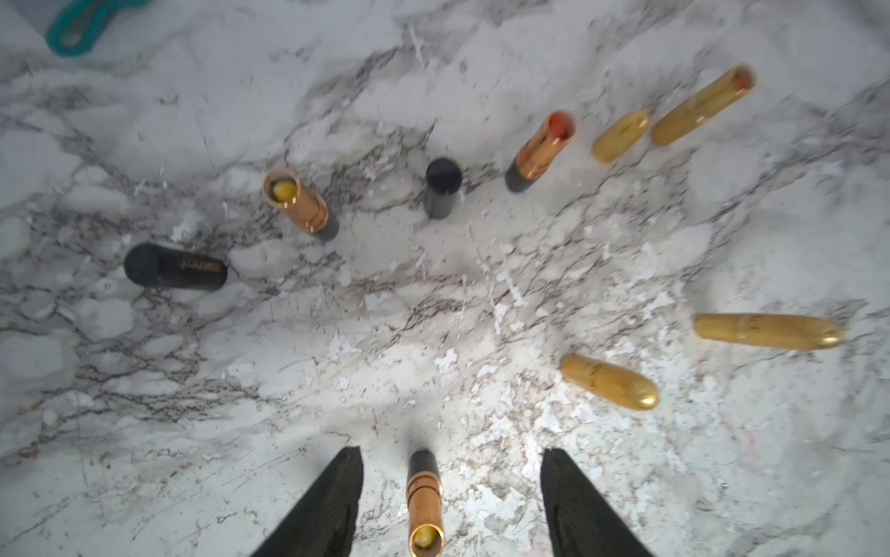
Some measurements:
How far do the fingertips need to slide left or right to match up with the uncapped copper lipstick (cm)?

left: 1.2

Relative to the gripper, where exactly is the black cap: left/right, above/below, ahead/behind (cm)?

left: 0.3, up: 5.6, forward: 10.5

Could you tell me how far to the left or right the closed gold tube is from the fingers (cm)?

right: 18.4

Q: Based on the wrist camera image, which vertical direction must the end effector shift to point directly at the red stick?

up

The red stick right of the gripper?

Yes

